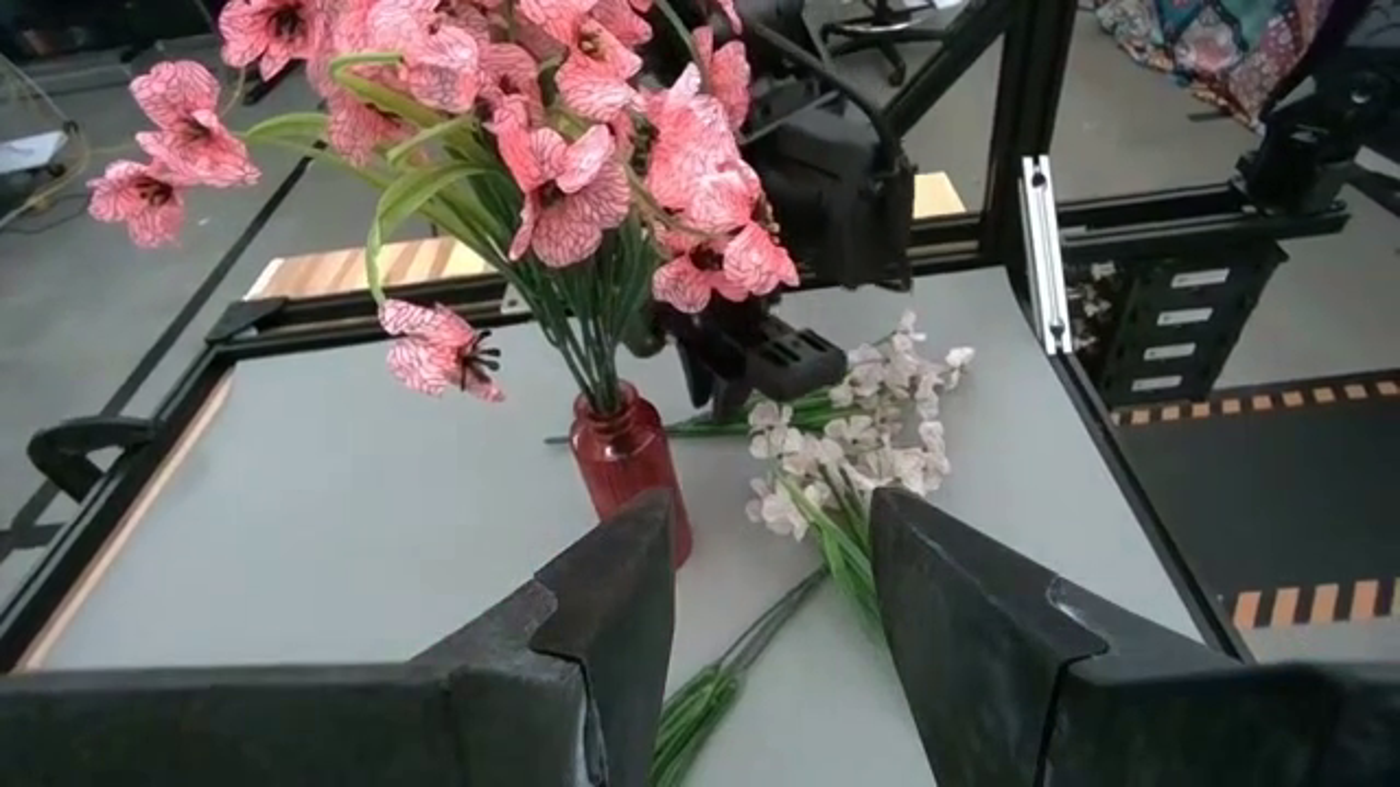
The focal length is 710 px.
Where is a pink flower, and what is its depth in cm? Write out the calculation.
Position in the image: (138, 189)
Edge pixels: (133, 239), (137, 164)
Size in the image = √((137 - 133)² + (239 - 164)²) = 75 px
Actual size ≈ 2.1 cm
Depth = focal length × actual size / size in the image = 710 × 2.1 / 75 = 19.9 cm
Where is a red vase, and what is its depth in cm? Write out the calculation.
Position in the image: (620, 444)
Edge pixels: (591, 494), (672, 467)
Size in the image = √((672 - 591)² + (494 - 467)²) = 85 px
Actual size ≈ 4.8 cm
Depth = focal length × actual size / size in the image = 710 × 4.8 / 85 = 40.1 cm
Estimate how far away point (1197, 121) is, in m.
2.467
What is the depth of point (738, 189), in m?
0.165
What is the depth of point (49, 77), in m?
4.130
